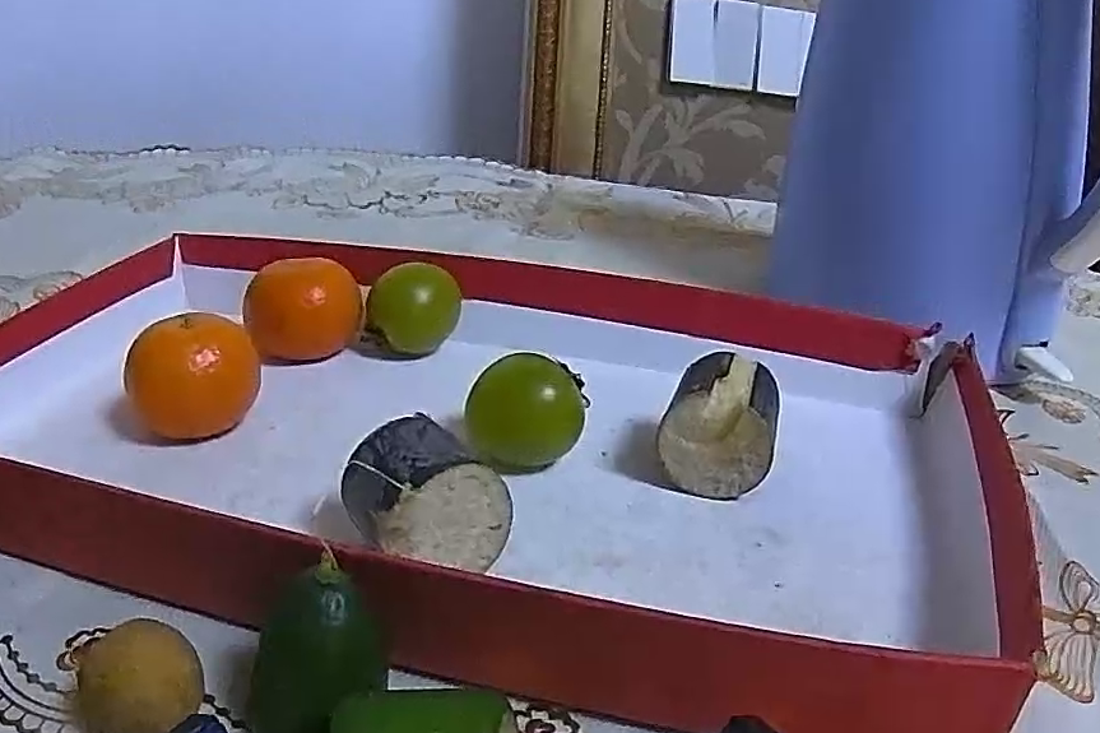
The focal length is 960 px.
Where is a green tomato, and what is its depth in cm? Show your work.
Position in the image: (523, 416)
Edges: (465, 410), (584, 410)
Size in the image = 584 - 465 = 119 px
Real size ≈ 3.5 cm
Depth = focal length · real size / size in the image = 960 · 3.5 / 119 = 28.2 cm
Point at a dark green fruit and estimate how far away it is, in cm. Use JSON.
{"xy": [318, 645], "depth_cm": 17.9}
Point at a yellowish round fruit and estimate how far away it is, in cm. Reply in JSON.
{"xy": [140, 674], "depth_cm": 17.8}
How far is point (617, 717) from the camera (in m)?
0.20
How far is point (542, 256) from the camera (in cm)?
47.2
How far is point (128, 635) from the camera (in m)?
0.18
